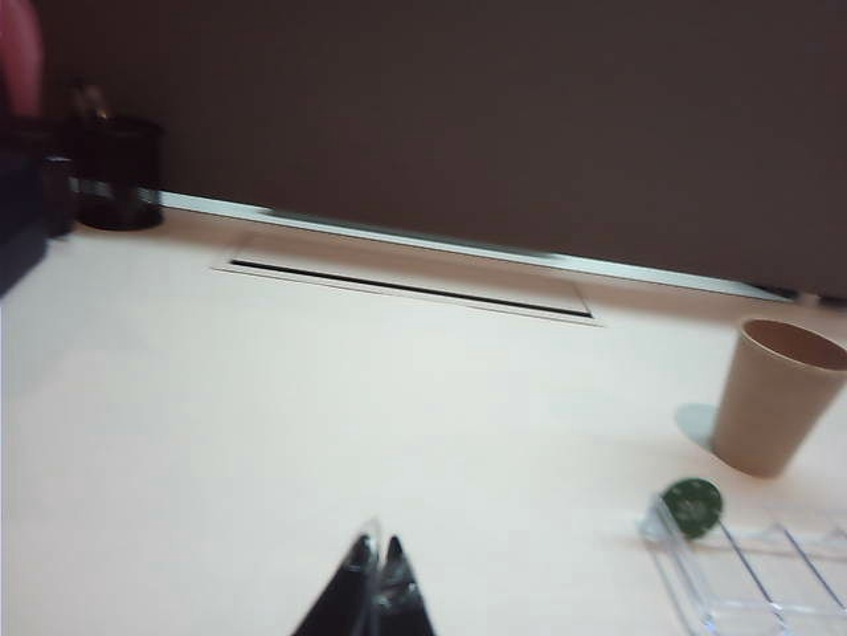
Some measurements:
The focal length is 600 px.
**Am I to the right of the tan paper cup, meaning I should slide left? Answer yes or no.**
No.

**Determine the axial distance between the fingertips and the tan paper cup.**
About 0.251 meters, forward only.

